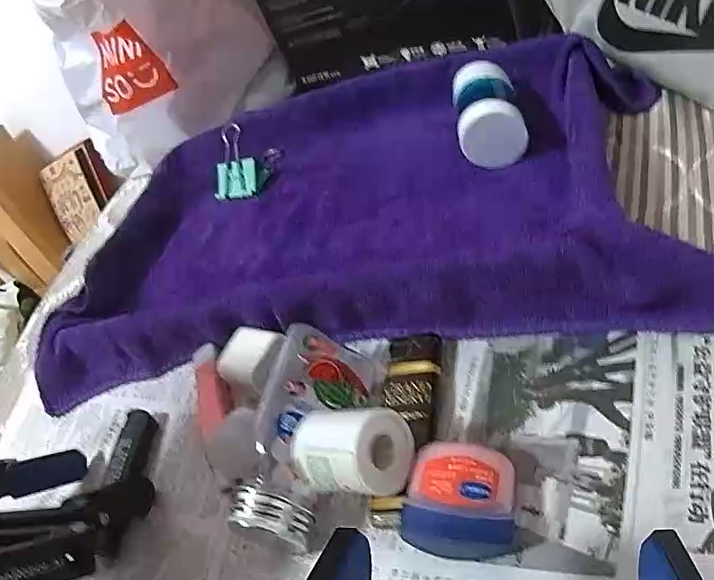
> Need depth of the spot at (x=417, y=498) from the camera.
about 16.0 cm
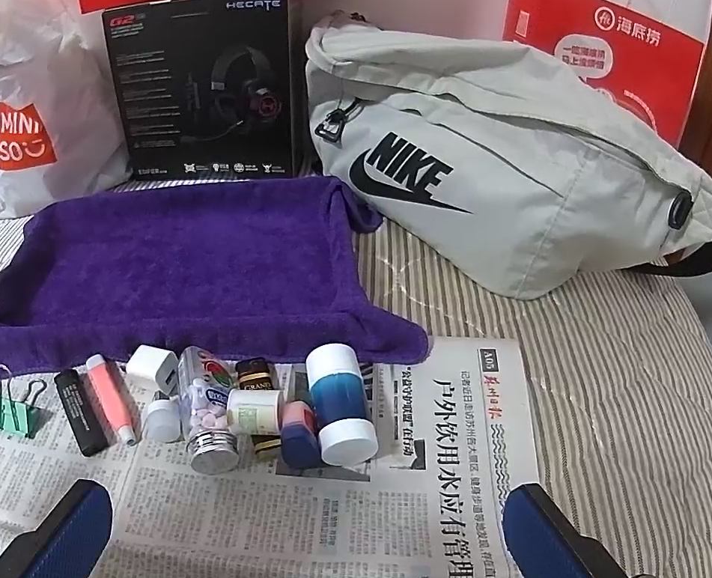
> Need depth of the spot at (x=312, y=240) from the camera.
about 44.5 cm
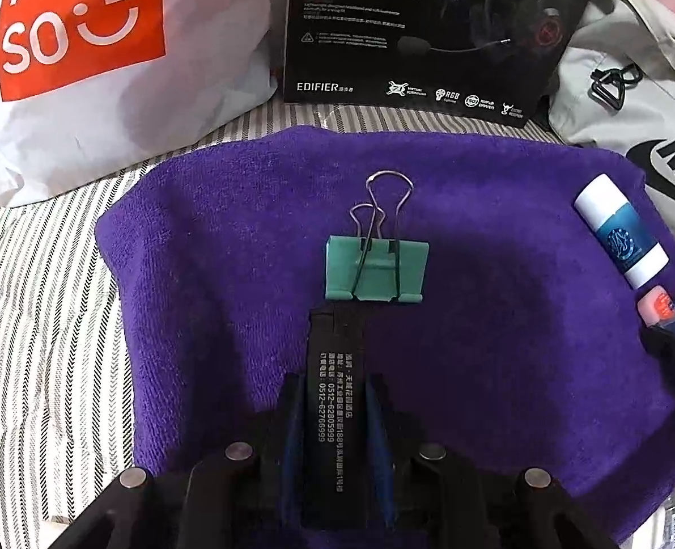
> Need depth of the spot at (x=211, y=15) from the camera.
about 12.2 cm
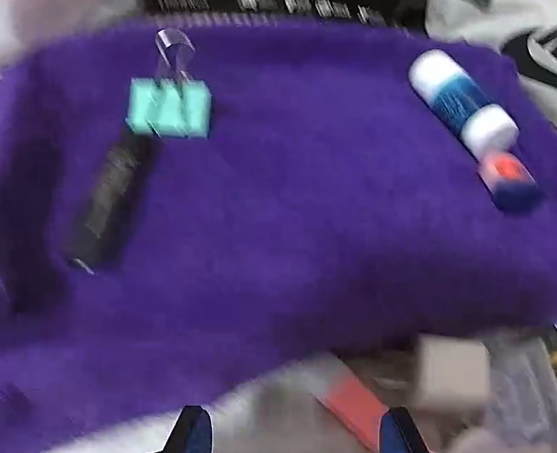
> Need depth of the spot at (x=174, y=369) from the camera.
about 13.3 cm
